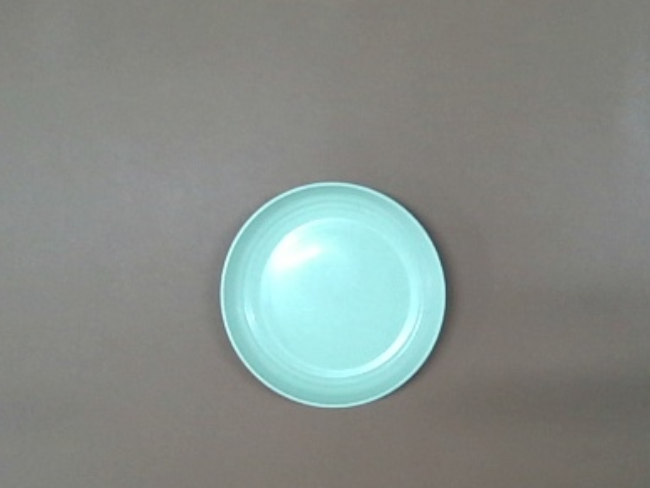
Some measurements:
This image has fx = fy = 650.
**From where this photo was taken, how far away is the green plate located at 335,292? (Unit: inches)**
approx. 23.2 in

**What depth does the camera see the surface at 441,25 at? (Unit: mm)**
approx. 590 mm

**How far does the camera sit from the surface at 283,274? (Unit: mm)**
approx. 594 mm

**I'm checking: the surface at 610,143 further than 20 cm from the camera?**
yes

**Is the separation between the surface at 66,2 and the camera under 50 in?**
yes

